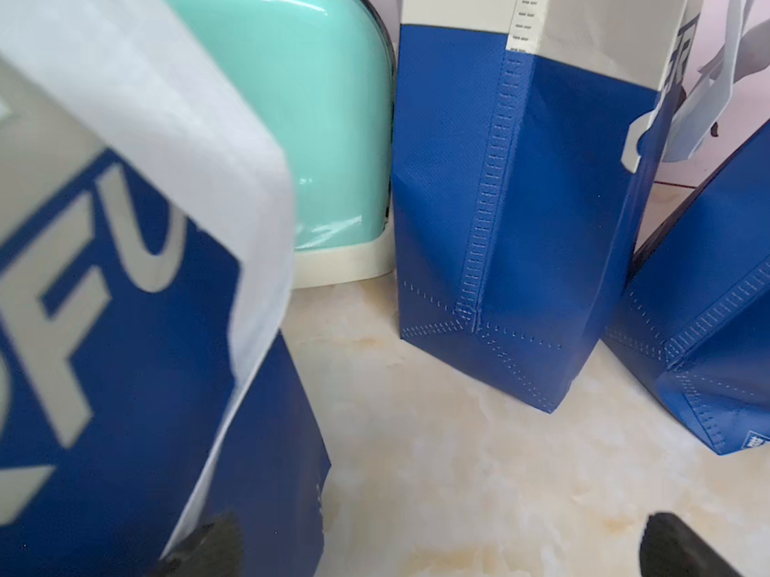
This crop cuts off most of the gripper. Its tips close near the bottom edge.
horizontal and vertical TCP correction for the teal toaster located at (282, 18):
Left: 6.9cm / up: 9.4cm.
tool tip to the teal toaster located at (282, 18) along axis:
17.4cm.
